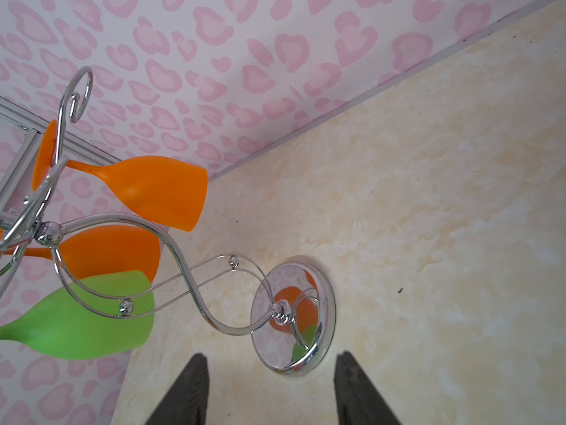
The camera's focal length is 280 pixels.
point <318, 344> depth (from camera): 0.351 meters
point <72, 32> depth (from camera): 0.479 meters
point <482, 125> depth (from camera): 0.333 meters
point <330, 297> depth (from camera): 0.372 meters
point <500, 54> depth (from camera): 0.351 meters
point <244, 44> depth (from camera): 0.462 meters
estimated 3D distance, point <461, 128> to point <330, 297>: 0.253 meters
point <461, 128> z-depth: 0.349 meters
